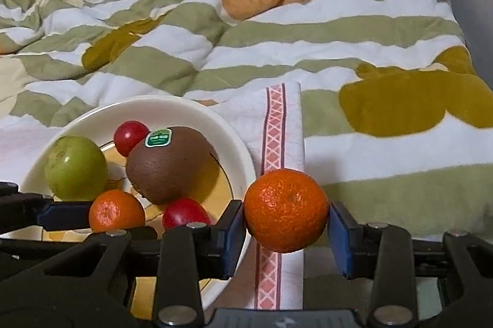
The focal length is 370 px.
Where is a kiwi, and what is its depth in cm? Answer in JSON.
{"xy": [162, 171], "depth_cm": 23.4}
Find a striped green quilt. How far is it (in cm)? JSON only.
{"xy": [345, 13], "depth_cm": 70.3}
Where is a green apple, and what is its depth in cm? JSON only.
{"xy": [75, 171], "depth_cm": 23.1}
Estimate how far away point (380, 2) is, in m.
0.709
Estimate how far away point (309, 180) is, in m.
0.138
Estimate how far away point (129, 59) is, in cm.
60.4
